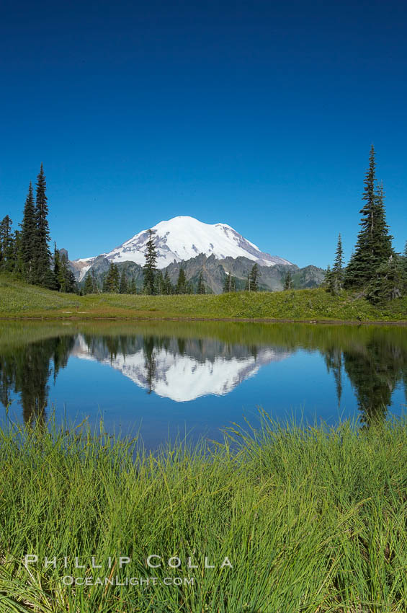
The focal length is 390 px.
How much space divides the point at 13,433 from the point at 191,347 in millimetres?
18877

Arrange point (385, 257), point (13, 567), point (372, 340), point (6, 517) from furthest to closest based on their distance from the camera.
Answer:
point (385, 257)
point (372, 340)
point (6, 517)
point (13, 567)

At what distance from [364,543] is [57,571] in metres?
2.80

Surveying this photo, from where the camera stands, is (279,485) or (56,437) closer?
(279,485)

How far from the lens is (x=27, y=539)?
309 centimetres

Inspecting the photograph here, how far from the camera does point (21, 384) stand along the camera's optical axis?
13.4 m

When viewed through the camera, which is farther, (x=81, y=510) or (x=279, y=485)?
(x=279, y=485)

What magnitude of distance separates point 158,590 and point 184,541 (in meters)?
0.49

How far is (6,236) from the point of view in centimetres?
7594

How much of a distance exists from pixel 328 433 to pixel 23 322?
3903 centimetres

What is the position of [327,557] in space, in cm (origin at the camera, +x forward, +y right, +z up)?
(347, 109, -221)

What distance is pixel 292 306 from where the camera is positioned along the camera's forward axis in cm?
5091

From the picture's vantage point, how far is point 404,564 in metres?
3.07

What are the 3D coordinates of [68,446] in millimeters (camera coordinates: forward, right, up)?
(5148, -1756, -1817)

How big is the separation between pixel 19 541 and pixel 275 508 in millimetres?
2154

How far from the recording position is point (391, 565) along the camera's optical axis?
336 cm

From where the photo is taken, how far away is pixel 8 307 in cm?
4734

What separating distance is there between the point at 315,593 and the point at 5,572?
2211mm

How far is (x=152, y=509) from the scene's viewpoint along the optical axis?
11.2 feet

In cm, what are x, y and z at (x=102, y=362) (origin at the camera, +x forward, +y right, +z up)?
(1966, -502, -278)

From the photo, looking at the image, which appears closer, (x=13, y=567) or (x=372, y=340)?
(x=13, y=567)

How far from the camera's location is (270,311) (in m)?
50.6

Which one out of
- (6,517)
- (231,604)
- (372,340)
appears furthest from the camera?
(372,340)
